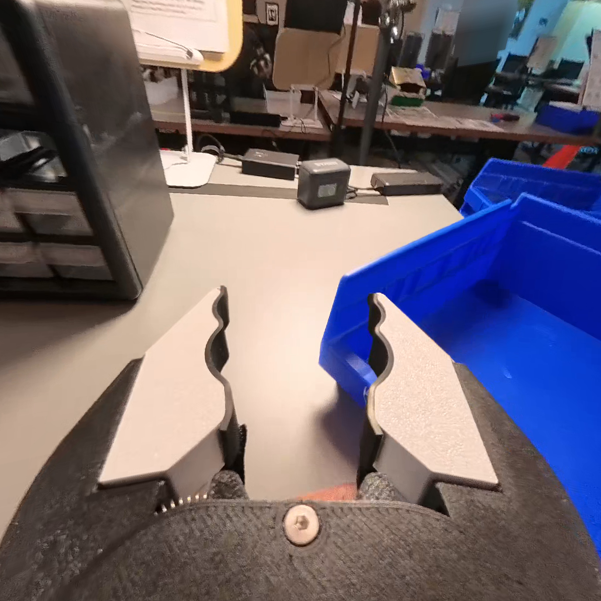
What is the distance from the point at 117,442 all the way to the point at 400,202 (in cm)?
56.8

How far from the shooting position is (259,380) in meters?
0.24

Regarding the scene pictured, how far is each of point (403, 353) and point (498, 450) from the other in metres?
0.04

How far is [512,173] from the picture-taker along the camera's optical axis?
1.942 ft

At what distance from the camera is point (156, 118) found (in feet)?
5.14

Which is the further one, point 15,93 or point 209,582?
point 15,93

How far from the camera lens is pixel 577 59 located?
201.70 inches

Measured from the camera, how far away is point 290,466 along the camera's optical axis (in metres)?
0.20

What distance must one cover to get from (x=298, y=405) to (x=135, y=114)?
11.90 inches

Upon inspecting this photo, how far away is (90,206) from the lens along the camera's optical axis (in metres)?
0.23

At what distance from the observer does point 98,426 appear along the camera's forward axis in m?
0.07

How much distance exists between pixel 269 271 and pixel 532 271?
30.4 centimetres

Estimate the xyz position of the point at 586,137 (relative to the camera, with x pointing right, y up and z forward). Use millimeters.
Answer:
(1624, 913, 1744)

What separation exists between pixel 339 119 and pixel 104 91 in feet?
5.10

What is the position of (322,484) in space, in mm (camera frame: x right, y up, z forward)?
(15, -123, 188)

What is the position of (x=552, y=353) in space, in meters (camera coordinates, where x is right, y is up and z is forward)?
(0.252, -0.054, 0.291)

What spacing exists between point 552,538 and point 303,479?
0.17 meters

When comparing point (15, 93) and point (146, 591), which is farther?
point (15, 93)

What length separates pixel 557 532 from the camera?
51 mm

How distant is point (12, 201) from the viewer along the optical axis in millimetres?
228
